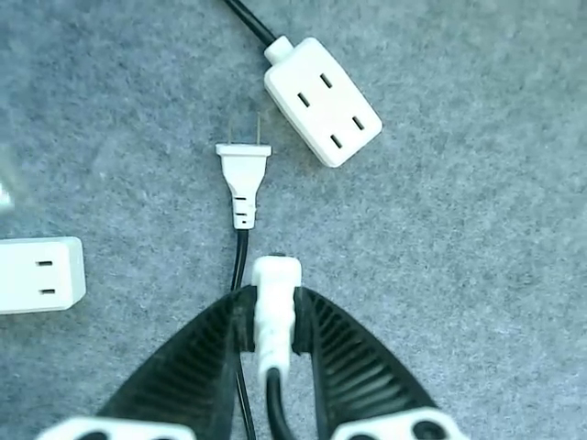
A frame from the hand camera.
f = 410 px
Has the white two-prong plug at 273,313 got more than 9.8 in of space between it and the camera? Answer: No
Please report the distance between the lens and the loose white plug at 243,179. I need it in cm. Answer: 18.5 cm
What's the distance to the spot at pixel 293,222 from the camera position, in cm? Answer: 20.4 cm
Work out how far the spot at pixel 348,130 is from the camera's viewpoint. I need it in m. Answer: 0.177 m
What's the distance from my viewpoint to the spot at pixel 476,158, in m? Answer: 0.212 m
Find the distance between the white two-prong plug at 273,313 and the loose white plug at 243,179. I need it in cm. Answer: 8.4 cm
